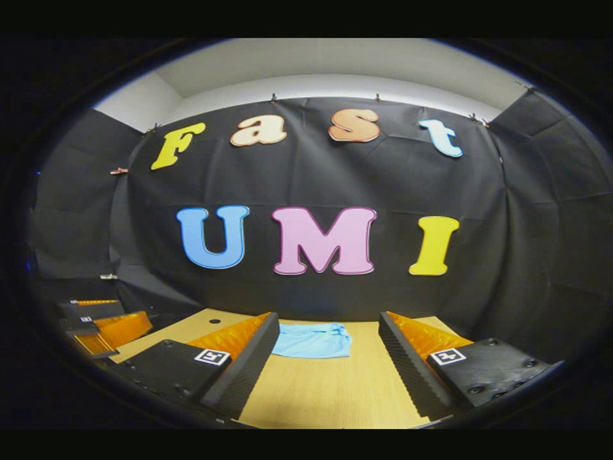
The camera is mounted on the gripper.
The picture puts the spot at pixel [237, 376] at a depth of 5.7 centimeters.
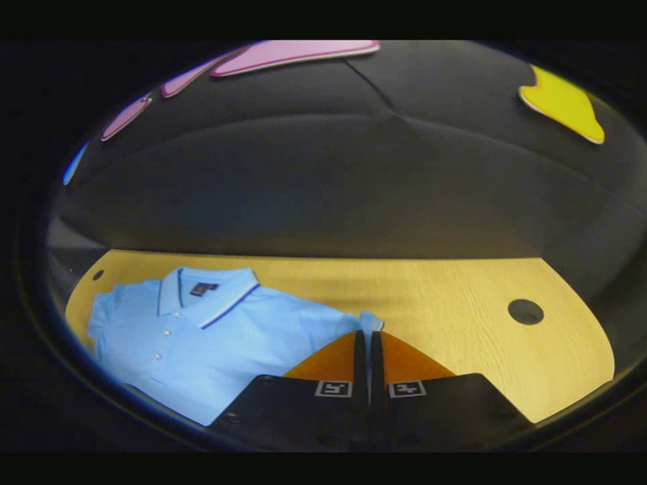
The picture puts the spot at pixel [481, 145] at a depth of 14.0 centimeters.
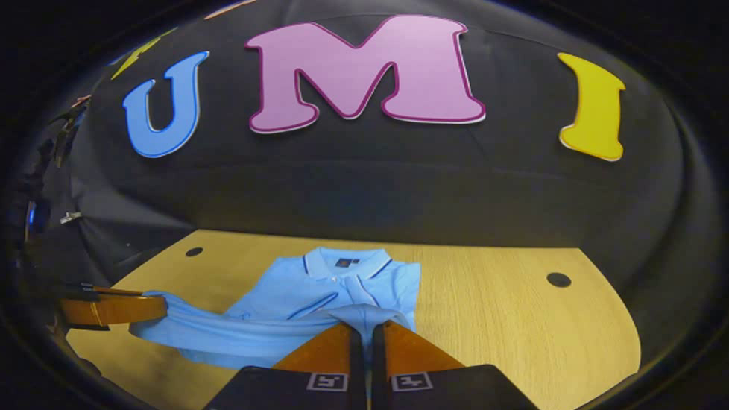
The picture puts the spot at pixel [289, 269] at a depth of 40.4 centimeters.
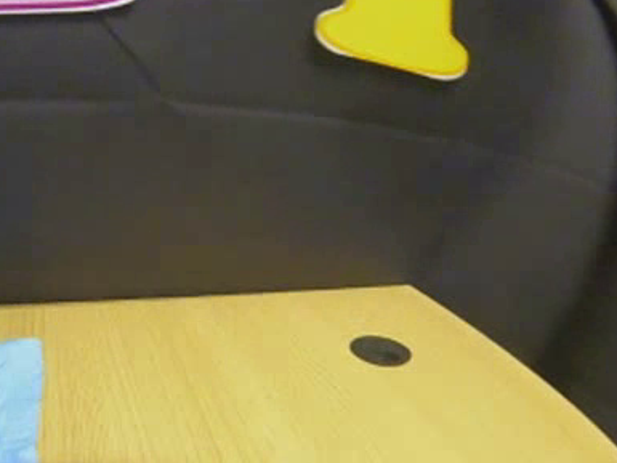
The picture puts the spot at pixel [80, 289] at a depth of 42.0 centimeters.
